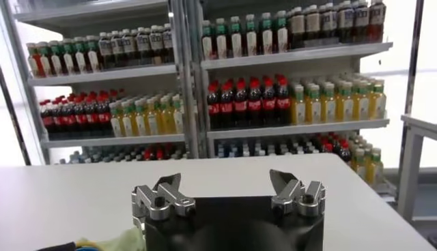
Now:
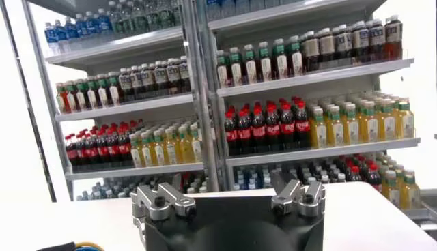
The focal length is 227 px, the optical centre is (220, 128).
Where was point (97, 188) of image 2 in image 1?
[75, 157]
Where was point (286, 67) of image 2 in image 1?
[271, 43]
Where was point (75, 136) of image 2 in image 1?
[51, 102]
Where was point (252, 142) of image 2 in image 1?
[234, 116]
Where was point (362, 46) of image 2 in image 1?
[346, 27]
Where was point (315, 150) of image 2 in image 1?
[293, 126]
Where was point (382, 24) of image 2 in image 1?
[367, 6]
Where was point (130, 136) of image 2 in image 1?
[110, 104]
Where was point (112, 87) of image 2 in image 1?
[91, 52]
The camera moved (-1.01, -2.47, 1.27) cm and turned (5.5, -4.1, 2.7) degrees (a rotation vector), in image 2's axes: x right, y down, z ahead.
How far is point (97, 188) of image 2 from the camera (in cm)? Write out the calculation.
Same point in image 1: (75, 157)
Lens distortion: small
Without the rotation = (75, 157) rotated by (-5.5, 4.1, -2.7) degrees = (97, 184)
Disparity in y = 184 - 188 = -4 px, too small to triangulate
Depth by eye ~ 145.0 cm
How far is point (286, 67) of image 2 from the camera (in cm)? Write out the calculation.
Same point in image 1: (271, 43)
Lens distortion: small
Without the rotation = (271, 43) rotated by (-5.5, 4.1, -2.7) degrees = (283, 63)
Disparity in y = 63 - 67 = -4 px, too small to triangulate
Depth by eye ~ 108.9 cm
